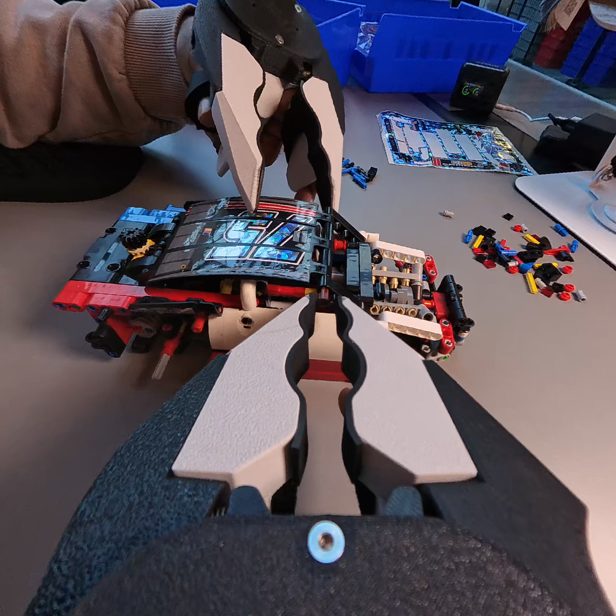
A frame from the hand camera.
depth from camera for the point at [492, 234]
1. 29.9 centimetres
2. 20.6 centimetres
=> 1
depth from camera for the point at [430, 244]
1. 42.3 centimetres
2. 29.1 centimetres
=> 2
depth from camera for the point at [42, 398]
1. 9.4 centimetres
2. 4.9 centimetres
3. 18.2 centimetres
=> 3
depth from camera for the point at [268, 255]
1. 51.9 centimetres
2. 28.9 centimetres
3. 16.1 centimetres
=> 3
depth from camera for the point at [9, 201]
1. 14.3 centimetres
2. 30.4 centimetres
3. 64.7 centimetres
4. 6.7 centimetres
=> 2
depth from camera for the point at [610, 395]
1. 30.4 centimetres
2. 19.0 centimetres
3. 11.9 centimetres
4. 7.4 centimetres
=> 2
